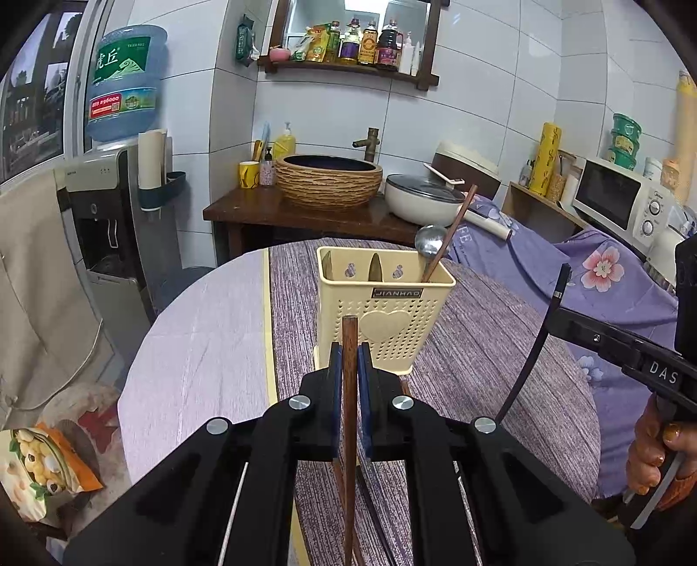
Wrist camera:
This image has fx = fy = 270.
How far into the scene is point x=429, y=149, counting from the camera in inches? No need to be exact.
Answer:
43
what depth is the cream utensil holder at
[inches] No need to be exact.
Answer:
11
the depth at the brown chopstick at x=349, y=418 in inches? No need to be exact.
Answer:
5
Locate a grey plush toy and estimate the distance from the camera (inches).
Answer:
no grey plush toy visible
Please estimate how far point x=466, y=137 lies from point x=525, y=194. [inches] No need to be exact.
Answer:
18
